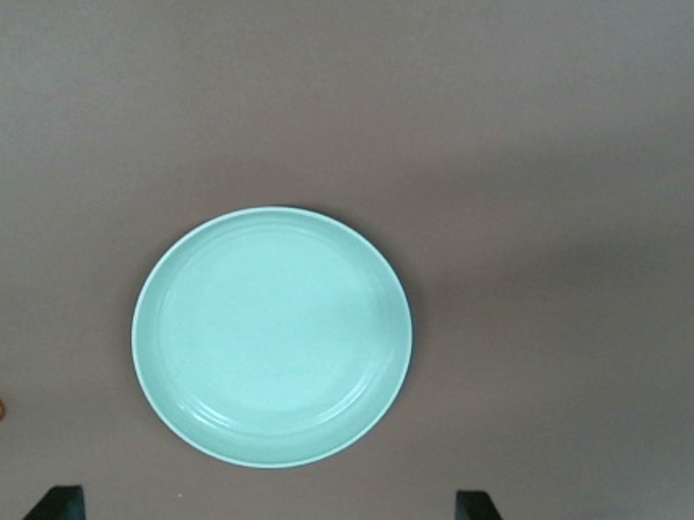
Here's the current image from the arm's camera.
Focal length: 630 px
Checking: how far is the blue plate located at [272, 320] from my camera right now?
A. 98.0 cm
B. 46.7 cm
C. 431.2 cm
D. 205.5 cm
B
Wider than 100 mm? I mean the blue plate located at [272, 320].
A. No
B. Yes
B
